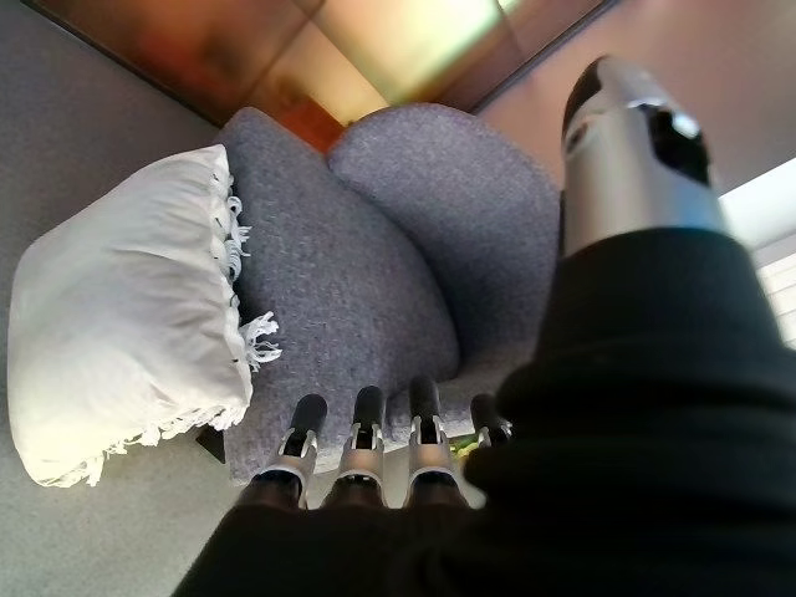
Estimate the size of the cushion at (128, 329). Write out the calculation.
Real span: about 33.6 cm
Opposite edges: (92, 204), (160, 436)
Span in the image = sqrt((160 - 92)^2 + (436 - 204)^2) = 242 px
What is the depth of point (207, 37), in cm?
106.1
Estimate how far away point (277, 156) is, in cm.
68.5
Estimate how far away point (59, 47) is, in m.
0.895
